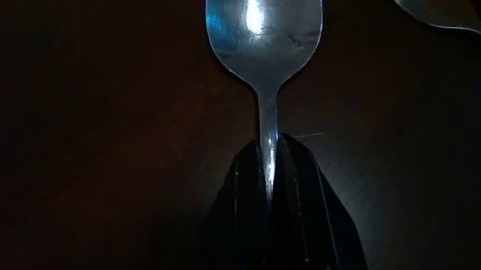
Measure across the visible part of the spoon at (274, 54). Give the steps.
Physical span ≈ 3.1 cm
Endpoints: (215, 54), (312, 54)
Apparent span = 312 - 215 = 97 px
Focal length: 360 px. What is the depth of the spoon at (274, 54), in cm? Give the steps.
Distance = focal length * physical span / apparent span = 360 * 3.1 / 97 = 11.5 cm
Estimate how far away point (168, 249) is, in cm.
10.4
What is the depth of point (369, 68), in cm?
12.0
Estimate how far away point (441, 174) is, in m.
0.109
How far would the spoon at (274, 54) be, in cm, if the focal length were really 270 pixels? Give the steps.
Distance = focal length * physical span / apparent span = 270 * 3.1 / 97 = 8.6 cm
